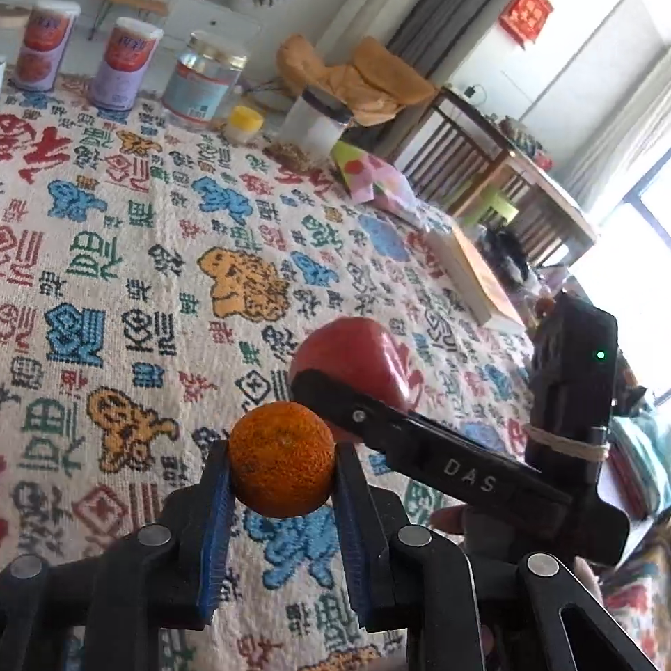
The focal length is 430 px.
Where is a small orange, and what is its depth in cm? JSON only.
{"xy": [279, 447], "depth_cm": 11.1}
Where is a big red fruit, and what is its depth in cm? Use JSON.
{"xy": [353, 349], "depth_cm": 23.4}
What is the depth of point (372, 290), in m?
0.509
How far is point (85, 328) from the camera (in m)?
0.283
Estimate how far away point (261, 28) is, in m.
2.272
